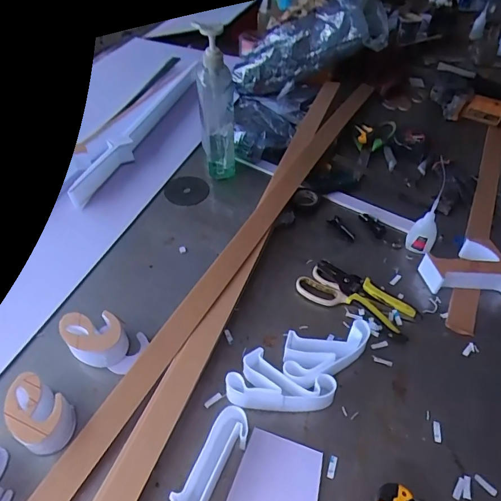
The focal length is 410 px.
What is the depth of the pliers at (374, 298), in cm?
65.5
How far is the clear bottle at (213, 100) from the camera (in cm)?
77.7
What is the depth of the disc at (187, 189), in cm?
84.0
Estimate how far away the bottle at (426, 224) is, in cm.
68.9
